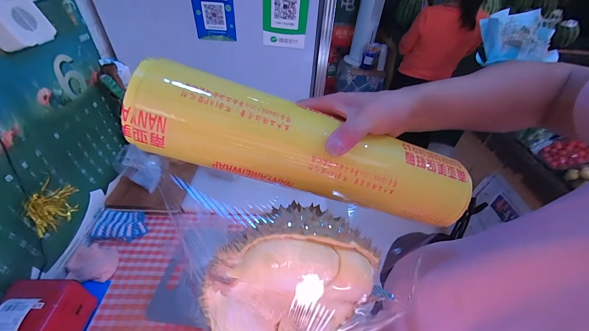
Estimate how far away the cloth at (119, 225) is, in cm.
70.5
